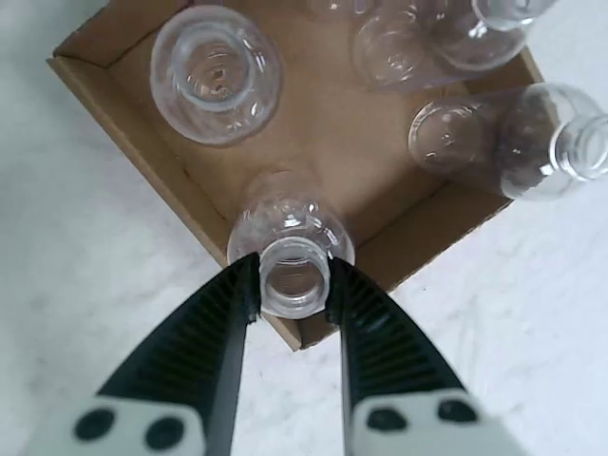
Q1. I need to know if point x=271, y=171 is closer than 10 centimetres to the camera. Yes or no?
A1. No

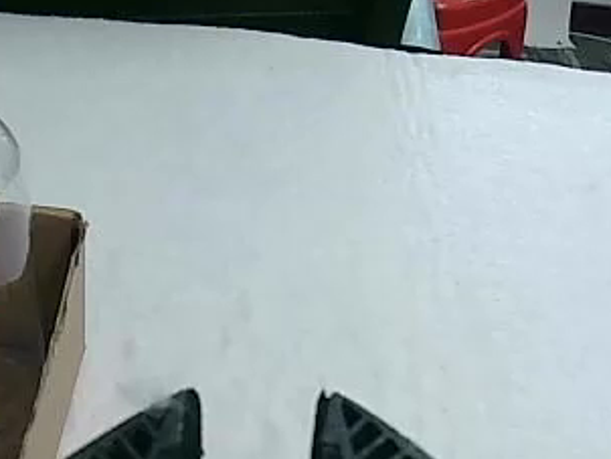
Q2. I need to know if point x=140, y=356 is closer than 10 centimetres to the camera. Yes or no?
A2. No

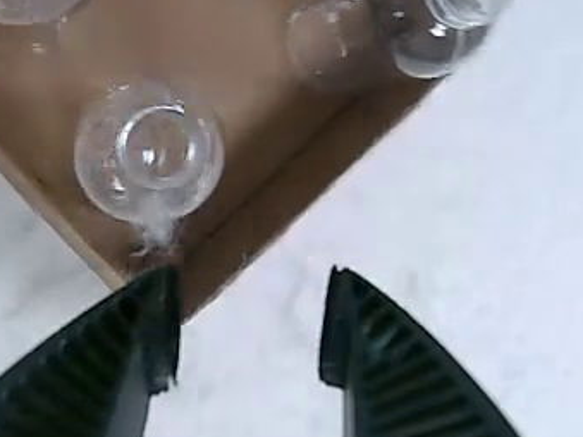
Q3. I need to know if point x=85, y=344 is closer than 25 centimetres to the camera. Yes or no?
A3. Yes

